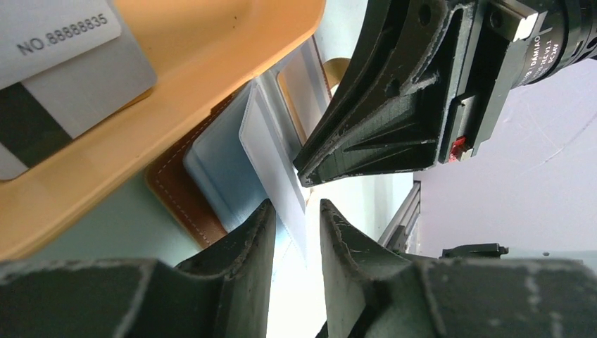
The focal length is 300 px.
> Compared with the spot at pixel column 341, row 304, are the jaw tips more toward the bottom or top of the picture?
Top
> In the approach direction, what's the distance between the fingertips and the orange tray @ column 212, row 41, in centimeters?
Around 4.7 centimeters
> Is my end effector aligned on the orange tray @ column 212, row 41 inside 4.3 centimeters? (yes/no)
No
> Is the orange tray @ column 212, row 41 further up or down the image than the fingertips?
Up
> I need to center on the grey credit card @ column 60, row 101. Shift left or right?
Left
